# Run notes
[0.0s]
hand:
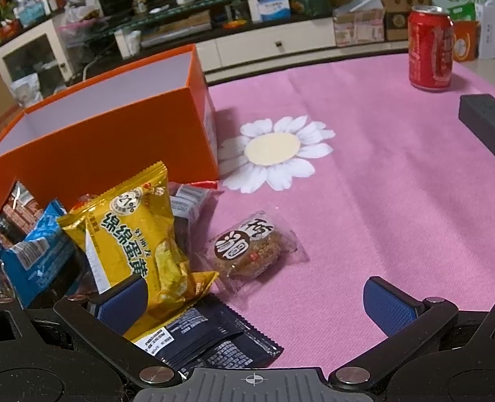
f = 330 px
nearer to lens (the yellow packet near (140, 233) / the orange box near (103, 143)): The yellow packet.
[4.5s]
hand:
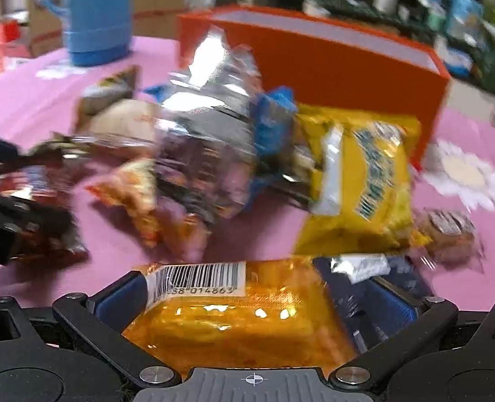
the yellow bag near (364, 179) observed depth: 210 millimetres.
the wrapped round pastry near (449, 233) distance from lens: 213 millimetres.
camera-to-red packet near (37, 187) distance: 203 millimetres.
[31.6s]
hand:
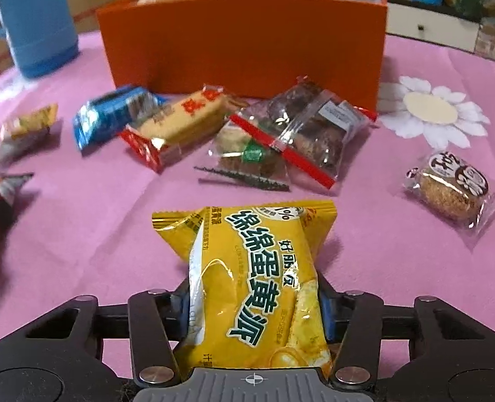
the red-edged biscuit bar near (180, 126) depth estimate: 254 millimetres.
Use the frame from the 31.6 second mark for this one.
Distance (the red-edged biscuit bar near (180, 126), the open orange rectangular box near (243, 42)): 100 millimetres.
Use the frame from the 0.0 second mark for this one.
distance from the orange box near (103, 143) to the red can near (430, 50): 409 millimetres.
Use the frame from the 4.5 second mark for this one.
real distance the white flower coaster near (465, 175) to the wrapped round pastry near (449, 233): 158 millimetres.
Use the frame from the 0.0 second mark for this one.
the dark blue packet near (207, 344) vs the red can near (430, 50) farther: The red can.
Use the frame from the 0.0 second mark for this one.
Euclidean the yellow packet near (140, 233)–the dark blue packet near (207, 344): 87 millimetres.
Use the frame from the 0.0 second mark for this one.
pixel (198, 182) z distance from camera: 335 millimetres.
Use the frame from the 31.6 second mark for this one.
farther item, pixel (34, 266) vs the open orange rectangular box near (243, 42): The open orange rectangular box near (243, 42).
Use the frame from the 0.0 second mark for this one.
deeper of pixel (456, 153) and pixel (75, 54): Pixel (75, 54).
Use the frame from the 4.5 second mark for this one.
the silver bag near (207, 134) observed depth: 150 millimetres.
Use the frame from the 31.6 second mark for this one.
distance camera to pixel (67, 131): 313 millimetres.
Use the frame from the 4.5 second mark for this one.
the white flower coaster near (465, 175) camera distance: 322 millimetres.
